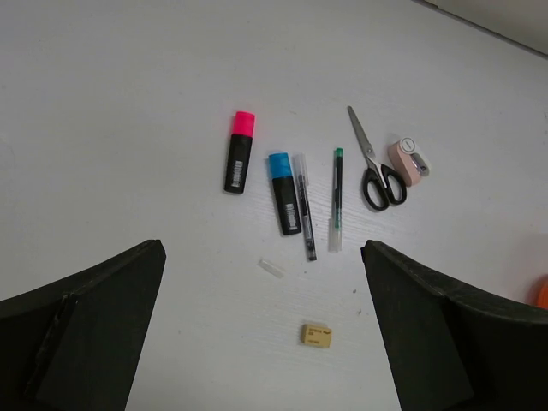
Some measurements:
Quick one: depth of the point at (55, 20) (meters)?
approx. 0.406m
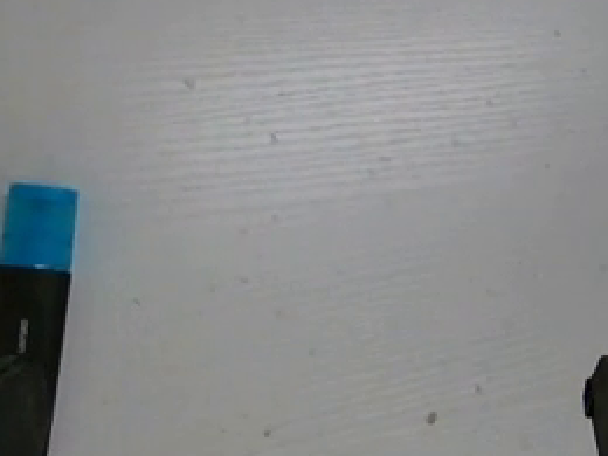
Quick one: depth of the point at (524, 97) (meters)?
approx. 0.415m
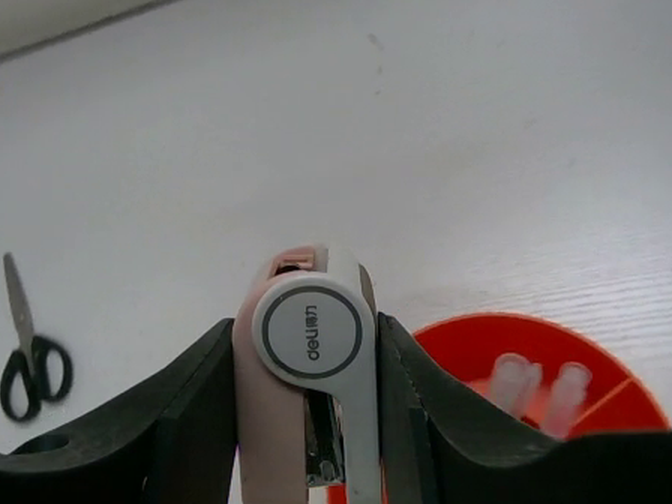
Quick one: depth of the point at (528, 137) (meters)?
approx. 0.400m
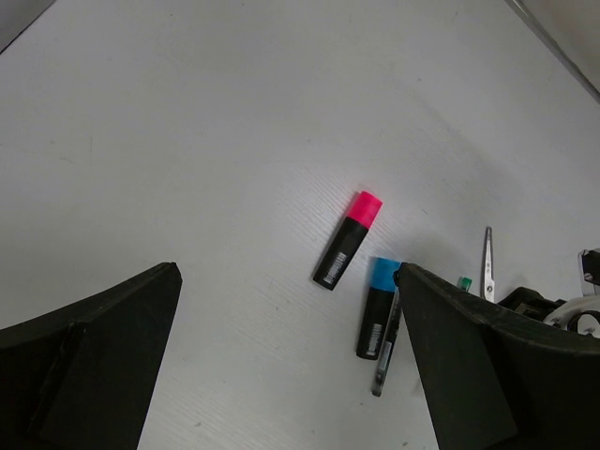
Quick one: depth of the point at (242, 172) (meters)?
approx. 0.354m
